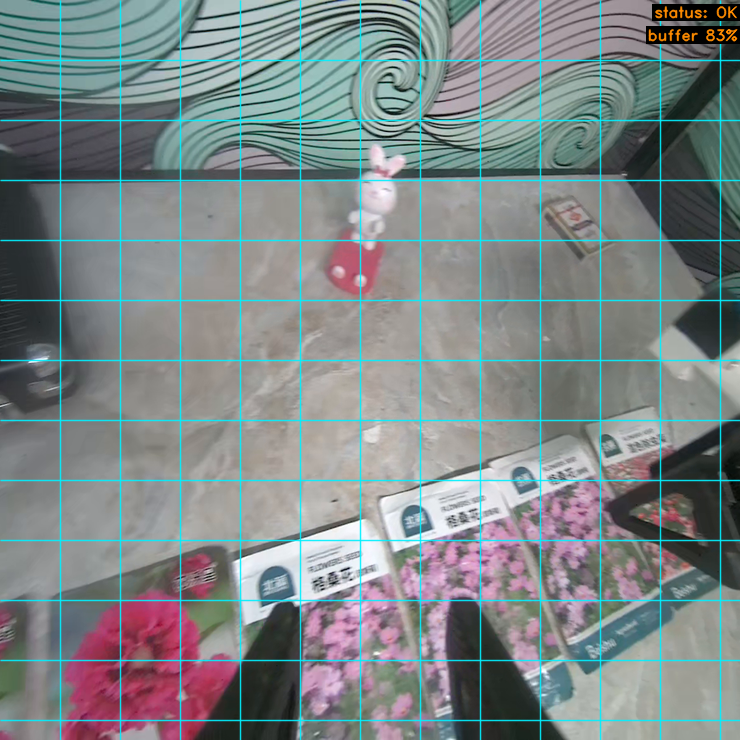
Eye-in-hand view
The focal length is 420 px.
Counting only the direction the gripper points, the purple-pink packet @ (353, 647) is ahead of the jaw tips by 121 millimeters.
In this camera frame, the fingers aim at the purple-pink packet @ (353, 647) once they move down.
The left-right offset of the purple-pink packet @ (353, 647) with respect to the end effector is 14 millimeters left.
